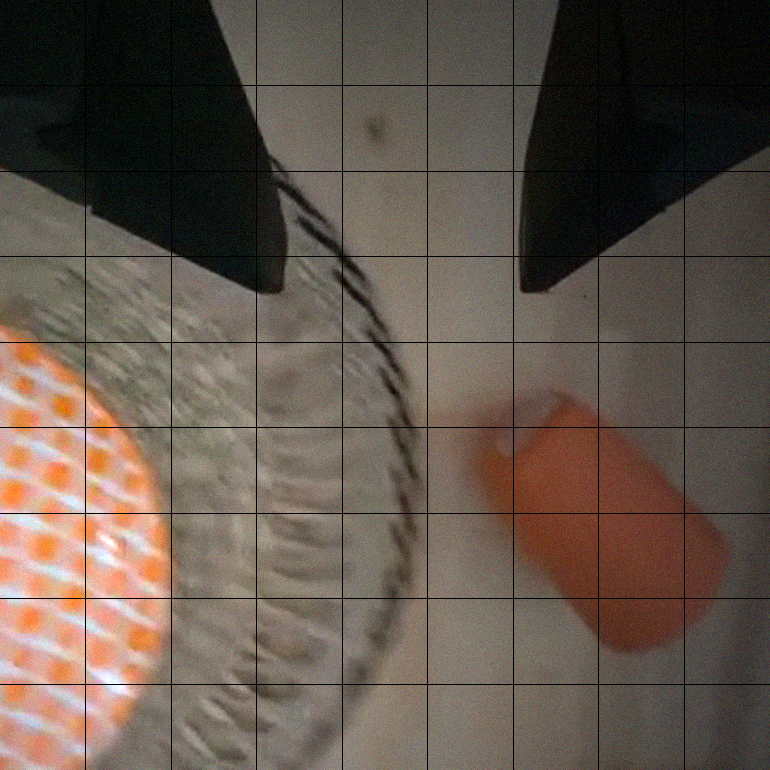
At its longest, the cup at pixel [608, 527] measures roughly 12.5 cm.
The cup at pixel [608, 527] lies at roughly 28.7 cm from the camera.
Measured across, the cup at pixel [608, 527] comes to 7.1 cm.
